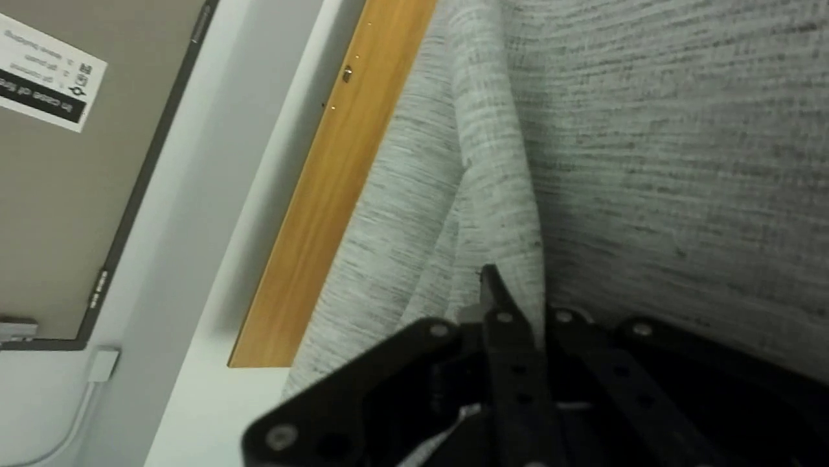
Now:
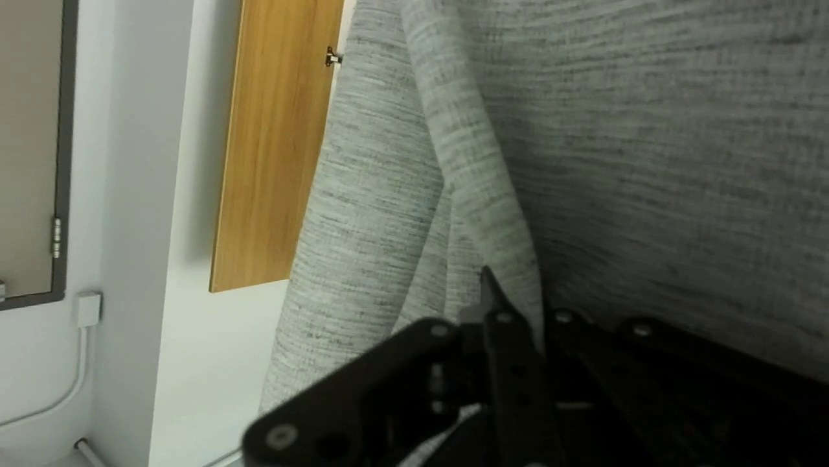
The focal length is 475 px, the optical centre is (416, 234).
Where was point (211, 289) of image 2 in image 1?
[229, 364]
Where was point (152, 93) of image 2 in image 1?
[224, 173]
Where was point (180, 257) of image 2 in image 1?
[208, 327]
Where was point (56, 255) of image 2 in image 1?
[91, 305]
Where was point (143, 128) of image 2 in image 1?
[207, 202]
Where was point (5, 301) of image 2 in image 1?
[31, 341]
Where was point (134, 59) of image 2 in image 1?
[215, 143]
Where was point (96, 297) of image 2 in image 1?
[114, 353]
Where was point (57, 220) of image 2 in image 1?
[104, 272]
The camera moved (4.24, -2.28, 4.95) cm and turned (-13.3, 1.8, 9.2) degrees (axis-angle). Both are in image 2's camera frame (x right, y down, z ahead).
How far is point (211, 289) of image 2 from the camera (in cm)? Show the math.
In image 1: (229, 364)
Lens distortion: small
With the camera's turn undone = (229, 364) rotated by (13.3, -1.8, -9.2) degrees = (234, 280)
Shift in x = 234 - 211 = 23 px
Pixels from centre = 234 - 416 = -182 px
Depth = (focal length × move right - pixels from centre × move ahead) / shift = (475 × 4.24 - (-182) × 4.95) / 23 = (2014 - (-900.9)) / 23 = 2914.9 / 23 = 126.7 cm
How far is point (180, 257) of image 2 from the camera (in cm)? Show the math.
In image 1: (208, 327)
Lens distortion: small
With the camera's turn undone = (208, 327) rotated by (13.3, -1.8, -9.2) degrees = (204, 249)
Shift in x = 204 - 180 = 24 px
Pixels from centre = 204 - 416 = -212 px
Depth = (focal length × move right - pixels from centre × move ahead) / shift = (475 × 4.24 - (-212) × 4.95) / 24 = (2014 - (-1049.4)) / 24 = 3063.4 / 24 = 127.6 cm
